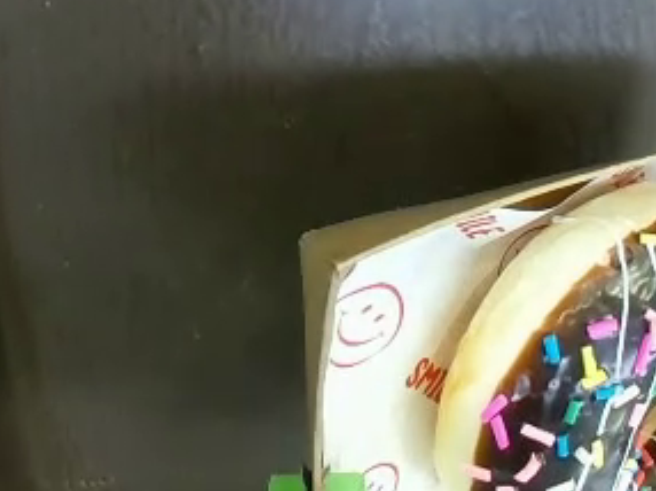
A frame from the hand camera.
The distance between the camera and the spot at column 67, row 443 comes out to 0.23 meters.
The distance between the camera and the dark tray at pixel column 122, row 42 comes out to 0.18 meters.
The distance between the camera and the spot at column 466, row 106 comes out to 0.20 meters.
